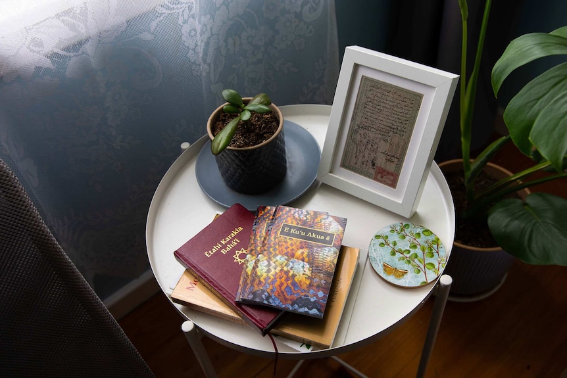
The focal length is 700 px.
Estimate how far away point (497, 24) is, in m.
1.438
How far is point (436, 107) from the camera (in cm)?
92.7
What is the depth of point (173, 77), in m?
1.193
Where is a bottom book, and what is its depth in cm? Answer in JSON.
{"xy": [289, 321], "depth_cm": 89.6}
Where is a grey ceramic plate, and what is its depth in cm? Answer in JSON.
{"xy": [277, 195], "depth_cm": 105.6}
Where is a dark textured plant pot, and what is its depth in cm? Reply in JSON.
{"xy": [477, 260], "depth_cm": 125.8}
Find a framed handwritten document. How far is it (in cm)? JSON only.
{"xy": [385, 127], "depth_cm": 98.7}
